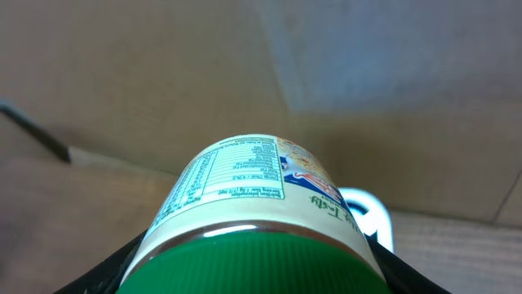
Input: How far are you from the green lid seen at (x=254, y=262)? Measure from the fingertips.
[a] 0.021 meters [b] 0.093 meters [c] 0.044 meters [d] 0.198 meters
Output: c
